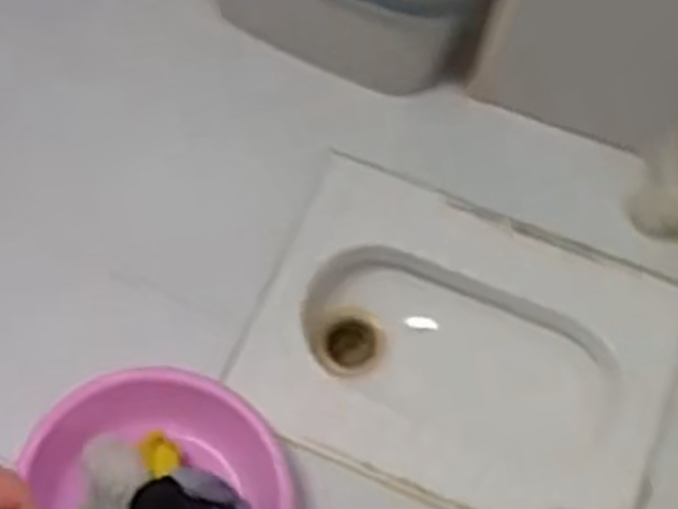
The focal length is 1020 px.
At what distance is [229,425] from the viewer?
4.112 ft

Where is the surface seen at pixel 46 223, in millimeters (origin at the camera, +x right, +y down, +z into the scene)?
(-522, -56, 1787)

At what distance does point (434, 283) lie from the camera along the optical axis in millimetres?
1523

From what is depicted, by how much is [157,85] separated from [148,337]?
453mm

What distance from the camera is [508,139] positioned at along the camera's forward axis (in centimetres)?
156.6

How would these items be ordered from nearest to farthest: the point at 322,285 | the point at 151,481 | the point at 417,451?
1. the point at 151,481
2. the point at 417,451
3. the point at 322,285

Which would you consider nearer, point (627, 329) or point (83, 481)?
point (83, 481)

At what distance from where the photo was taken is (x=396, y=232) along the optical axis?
1.51 meters

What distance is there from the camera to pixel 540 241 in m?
1.53

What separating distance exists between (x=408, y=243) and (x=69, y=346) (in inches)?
27.23

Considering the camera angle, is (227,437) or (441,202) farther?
(441,202)

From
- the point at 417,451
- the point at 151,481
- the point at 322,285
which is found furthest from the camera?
the point at 322,285

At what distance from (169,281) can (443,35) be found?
26.33 inches

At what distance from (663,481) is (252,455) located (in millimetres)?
570

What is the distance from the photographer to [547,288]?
1513 millimetres

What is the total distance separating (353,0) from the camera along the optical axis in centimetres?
142.9

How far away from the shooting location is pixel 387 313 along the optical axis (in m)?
1.55

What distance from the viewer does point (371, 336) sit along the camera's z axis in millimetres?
1566

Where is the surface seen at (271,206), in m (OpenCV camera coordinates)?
(-0.117, -0.082, 1.755)

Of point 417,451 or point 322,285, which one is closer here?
point 417,451

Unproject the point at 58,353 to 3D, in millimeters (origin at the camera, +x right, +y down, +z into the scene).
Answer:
(-511, 181, 1818)

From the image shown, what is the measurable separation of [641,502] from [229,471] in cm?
57.7

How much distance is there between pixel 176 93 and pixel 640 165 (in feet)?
2.38
